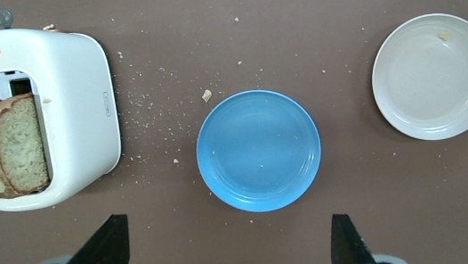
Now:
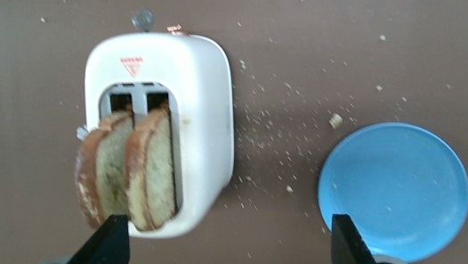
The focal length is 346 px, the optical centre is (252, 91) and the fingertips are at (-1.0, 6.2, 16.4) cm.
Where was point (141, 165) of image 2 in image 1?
out of view
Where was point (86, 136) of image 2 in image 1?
out of view
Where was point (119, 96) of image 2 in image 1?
out of view
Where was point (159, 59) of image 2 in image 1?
[17, 50]
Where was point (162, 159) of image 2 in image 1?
[25, 135]
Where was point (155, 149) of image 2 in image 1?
[13, 125]
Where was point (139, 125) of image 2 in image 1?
out of view
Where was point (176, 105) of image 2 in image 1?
[37, 88]
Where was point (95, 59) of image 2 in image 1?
out of view
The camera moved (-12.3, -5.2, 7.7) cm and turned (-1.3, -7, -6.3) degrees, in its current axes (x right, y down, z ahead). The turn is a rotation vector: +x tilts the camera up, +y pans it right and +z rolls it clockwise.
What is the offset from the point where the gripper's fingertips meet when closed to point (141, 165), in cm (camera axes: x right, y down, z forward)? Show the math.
In image 1: out of view, so can't triangulate
Depth by eye ≈ 29.2 cm
Right of the camera = (x − centre x) × depth ÷ focal length = (141 − 252) × 29.2 ÷ 346 = -9.4 cm
Down from the camera = (y − centre y) × depth ÷ focal length = (165 − 91) × 29.2 ÷ 346 = 6.2 cm
Offset = (right, down, depth) − fingertips = (-9.4, 6.2, 29.2) − (-1.0, 6.2, 16.4) = (-8.4, 0.0, 12.8) cm
Between the fingers? no
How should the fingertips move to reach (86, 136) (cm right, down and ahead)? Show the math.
In image 1: out of view, so can't triangulate
Depth by eye ≈ 31.3 cm
Right of the camera ≈ -15.2 cm
Down from the camera ≈ 4.2 cm
Offset = (right, down, depth) − fingertips = (-15.2, 4.2, 31.3) − (-1.0, 6.2, 16.4) = (-14.2, -2.0, 14.9) cm
Between the fingers? no
